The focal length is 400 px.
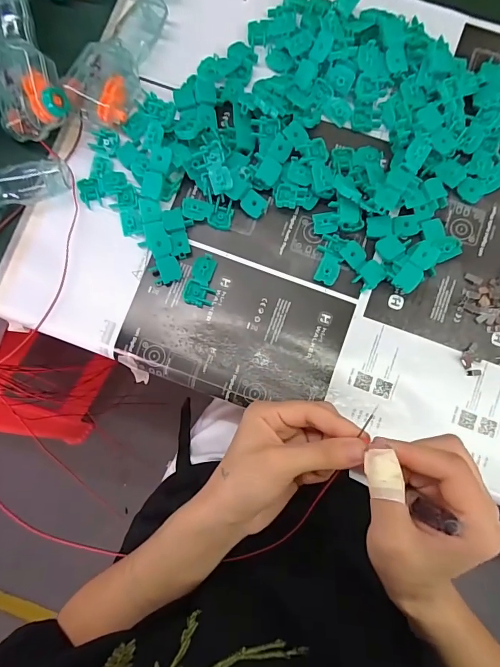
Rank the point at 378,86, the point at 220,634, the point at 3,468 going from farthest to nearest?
the point at 3,468 → the point at 378,86 → the point at 220,634

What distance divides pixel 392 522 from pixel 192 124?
1.095 ft

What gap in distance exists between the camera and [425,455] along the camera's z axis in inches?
8.77

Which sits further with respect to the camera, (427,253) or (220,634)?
(427,253)

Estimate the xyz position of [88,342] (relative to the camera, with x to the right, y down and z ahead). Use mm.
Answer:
(-152, 9, 366)

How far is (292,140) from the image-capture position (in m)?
0.35

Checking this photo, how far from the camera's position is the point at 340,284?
0.35m

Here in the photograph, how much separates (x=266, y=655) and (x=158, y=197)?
34.4 cm

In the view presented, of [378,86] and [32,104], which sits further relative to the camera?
[378,86]

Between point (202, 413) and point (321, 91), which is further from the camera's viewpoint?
point (202, 413)

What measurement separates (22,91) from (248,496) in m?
0.36

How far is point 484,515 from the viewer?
0.21 meters

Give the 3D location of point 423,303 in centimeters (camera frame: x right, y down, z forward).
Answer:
(14.8, -2.5, 34.9)

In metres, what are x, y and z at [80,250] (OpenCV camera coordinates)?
(-0.151, -0.073, 0.352)

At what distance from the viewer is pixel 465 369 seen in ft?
1.11

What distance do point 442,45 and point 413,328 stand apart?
254 millimetres

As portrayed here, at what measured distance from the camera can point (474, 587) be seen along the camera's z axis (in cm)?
107.5

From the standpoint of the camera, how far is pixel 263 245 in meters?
0.35

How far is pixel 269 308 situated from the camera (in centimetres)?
34.4

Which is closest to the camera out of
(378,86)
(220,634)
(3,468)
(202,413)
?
(220,634)

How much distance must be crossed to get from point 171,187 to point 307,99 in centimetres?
14.3

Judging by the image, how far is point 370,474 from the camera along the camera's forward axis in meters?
0.23
